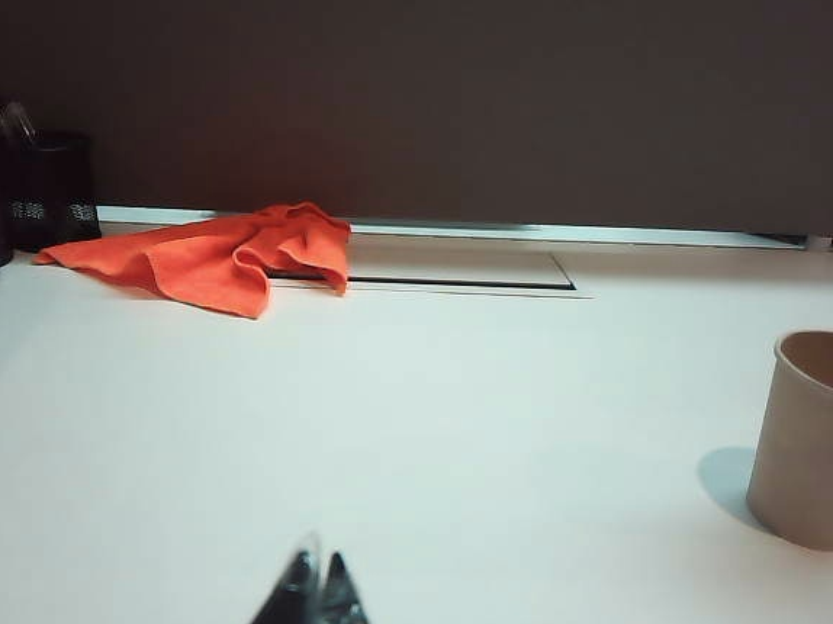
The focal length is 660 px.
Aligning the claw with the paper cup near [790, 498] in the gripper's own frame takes 0.208 m right and 0.157 m down.
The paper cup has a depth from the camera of 0.325 m.
